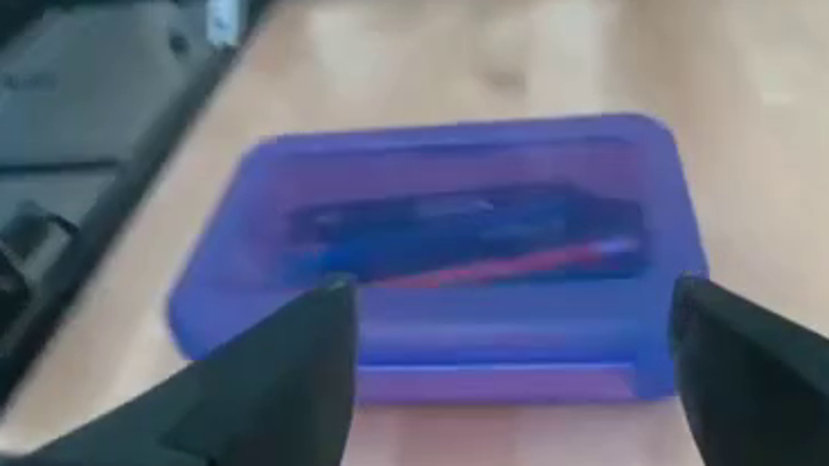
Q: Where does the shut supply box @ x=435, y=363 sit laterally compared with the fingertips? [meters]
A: Left by 0.018 m.
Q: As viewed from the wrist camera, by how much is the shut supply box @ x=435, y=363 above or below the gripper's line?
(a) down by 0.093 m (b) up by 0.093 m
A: a
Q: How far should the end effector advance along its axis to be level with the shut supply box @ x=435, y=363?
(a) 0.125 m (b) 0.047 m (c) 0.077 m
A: a
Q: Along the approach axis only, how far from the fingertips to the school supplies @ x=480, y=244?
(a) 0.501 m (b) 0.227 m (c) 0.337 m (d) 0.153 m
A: b
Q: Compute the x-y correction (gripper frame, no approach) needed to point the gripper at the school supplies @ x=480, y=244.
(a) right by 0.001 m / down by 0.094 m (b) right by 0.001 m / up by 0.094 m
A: a
